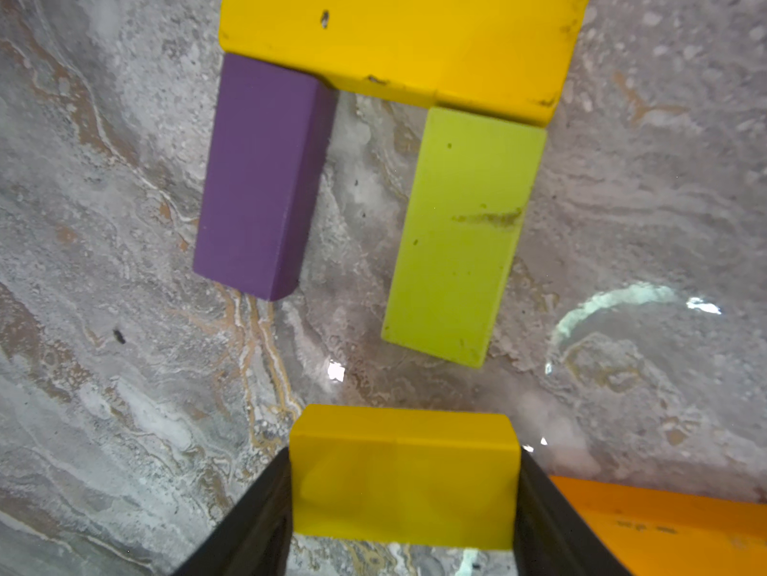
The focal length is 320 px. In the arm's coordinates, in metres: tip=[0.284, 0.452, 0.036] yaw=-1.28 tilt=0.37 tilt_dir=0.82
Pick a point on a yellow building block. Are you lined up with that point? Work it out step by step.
Yellow building block: at (403, 479)
Going straight down, the gripper lands at: (400, 466)
Error right in the image ≈ 0.002 m
Error up in the image ≈ 0.005 m, after correcting for the viewing angle (in raw pixels, the point is below the landing spot)
Image right, in the arm's axes = (cos(yaw), sin(yaw)) = (cos(-1.28), sin(-1.28)) = (0.287, -0.958)
Image up, in the arm's axes = (-sin(yaw), cos(yaw)) = (0.958, 0.287)
Move = error right × image right + error up × image up = 0.002 × (0.287, -0.958) + 0.005 × (0.958, 0.287) = (0.005, 0.000) m
New position = tip + move = (0.284, 0.452) + (0.005, 0.000) = (0.289, 0.452) m
Length of the move = √(0.005² + 0.000²) = 0.005 m
Lined up (within 0.02 m)? 0.005 < 0.02, so yes
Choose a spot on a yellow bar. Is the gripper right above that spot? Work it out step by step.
Yellow bar: at (400, 44)
Going straight down, the gripper lands at: (400, 466)
Error right in the image ≈ -0.001 m
Error up in the image ≈ 0.106 m
Image right, in the arm's axes = (cos(yaw), sin(yaw)) = (cos(-1.28), sin(-1.28)) = (0.287, -0.958)
Image up, in the arm's axes = (-sin(yaw), cos(yaw)) = (0.958, 0.287)
Move = error right × image right + error up × image up = -0.001 × (0.287, -0.958) + 0.106 × (0.958, 0.287) = (0.101, 0.031) m
New position = tip + move = (0.284, 0.452) + (0.101, 0.031) = (0.385, 0.483) m
Length of the move = √(0.101² + 0.031²) = 0.106 m
Lined up (within 0.02 m)? 0.106 ≥ 0.02, so no
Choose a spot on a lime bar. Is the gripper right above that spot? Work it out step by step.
Lime bar: at (460, 234)
Going straight down, the gripper lands at: (400, 466)
Error right in the image ≈ 0.015 m
Error up in the image ≈ 0.063 m
Image right, in the arm's axes = (cos(yaw), sin(yaw)) = (cos(-1.28), sin(-1.28)) = (0.287, -0.958)
Image up, in the arm's axes = (-sin(yaw), cos(yaw)) = (0.958, 0.287)
Move = error right × image right + error up × image up = 0.015 × (0.287, -0.958) + 0.063 × (0.958, 0.287) = (0.065, 0.004) m
New position = tip + move = (0.284, 0.452) + (0.065, 0.004) = (0.349, 0.456) m
Length of the move = √(0.065² + 0.004²) = 0.065 m
Lined up (within 0.02 m)? 0.065 ≥ 0.02, so no
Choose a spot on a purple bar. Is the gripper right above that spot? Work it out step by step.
Purple bar: at (261, 174)
Going straight down, the gripper lands at: (400, 466)
Error right in the image ≈ -0.040 m
Error up in the image ≈ 0.078 m
Image right, in the arm's axes = (cos(yaw), sin(yaw)) = (cos(-1.28), sin(-1.28)) = (0.287, -0.958)
Image up, in the arm's axes = (-sin(yaw), cos(yaw)) = (0.958, 0.287)
Move = error right × image right + error up × image up = -0.040 × (0.287, -0.958) + 0.078 × (0.958, 0.287) = (0.063, 0.061) m
New position = tip + move = (0.284, 0.452) + (0.063, 0.061) = (0.347, 0.513) m
Length of the move = √(0.063² + 0.061²) = 0.088 m
Lined up (within 0.02 m)? 0.088 ≥ 0.02, so no
